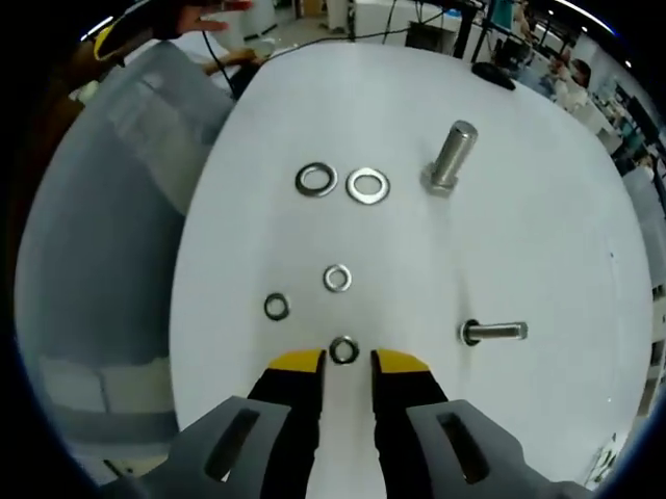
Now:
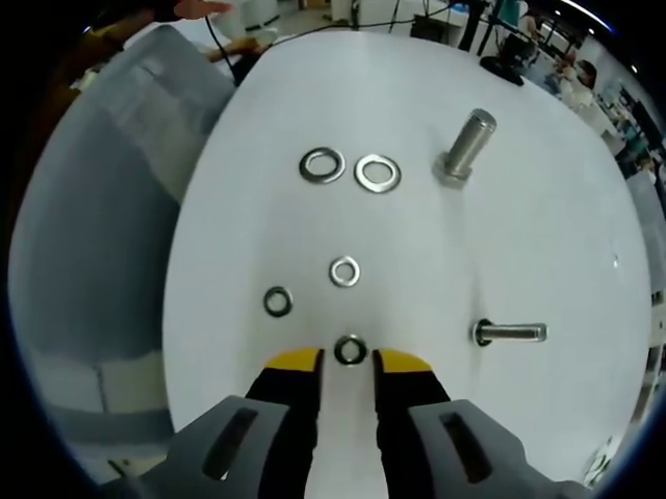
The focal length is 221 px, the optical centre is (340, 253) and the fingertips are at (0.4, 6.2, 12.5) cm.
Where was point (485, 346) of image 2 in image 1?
[473, 345]
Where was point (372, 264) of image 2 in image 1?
[363, 271]
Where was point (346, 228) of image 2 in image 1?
[338, 238]
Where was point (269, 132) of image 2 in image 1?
[266, 147]
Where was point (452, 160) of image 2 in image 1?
[438, 170]
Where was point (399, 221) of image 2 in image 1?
[388, 230]
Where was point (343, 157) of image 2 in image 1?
[336, 171]
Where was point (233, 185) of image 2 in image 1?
[234, 199]
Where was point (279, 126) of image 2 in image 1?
[276, 141]
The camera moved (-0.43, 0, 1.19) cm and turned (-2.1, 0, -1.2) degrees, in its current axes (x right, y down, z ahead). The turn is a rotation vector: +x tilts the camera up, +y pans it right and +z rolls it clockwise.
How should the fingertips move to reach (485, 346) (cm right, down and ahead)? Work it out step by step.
Same point in image 1: (473, 345)
Lens distortion: too large to triangulate
Depth by eye ≈ 11.4 cm
Right of the camera ≈ 9.6 cm
Down from the camera ≈ 6.1 cm
From the fingertips = (right, down, depth) - fingertips = (9.6, 6.1, 11.4) - (0.4, 6.2, 12.5) = (9.2, -0.1, -1.1) cm
If I closed now, would that point be between the fingertips? no
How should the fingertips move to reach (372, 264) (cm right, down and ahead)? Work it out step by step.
Same point in image 1: (363, 271)
Lens distortion: small
Corrected for the turn = (363, 271) rotated by (2.1, 0, 1.2) degrees = (363, 263)
Parallax in x = 363 - 372 = -9 px, too small to triangulate
Depth by eye ≈ 13.4 cm
Right of the camera = (x - centre x) * depth / focal length = (372 - 340) * 13.4 / 221 = 1.9 cm
Down from the camera = (y - centre y) * depth / focal length = (264 - 253) * 13.4 / 221 = 0.7 cm
From the fingertips = (right, down, depth) - fingertips = (1.9, 0.7, 13.4) - (0.4, 6.2, 12.5) = (1.5, -5.5, 0.9) cm
If I closed now, would that point be between the fingertips? no
